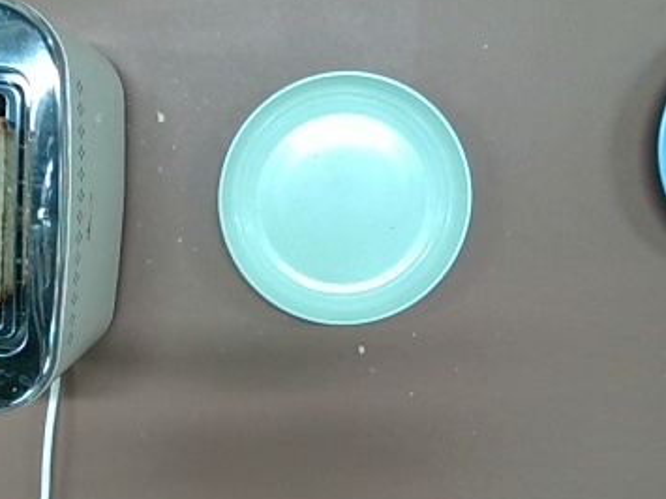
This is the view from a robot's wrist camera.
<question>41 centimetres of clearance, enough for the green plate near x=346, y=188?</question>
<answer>Yes.</answer>
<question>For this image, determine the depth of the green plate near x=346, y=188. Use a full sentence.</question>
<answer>Looking through the camera, the green plate near x=346, y=188 is about 59 centimetres away.</answer>
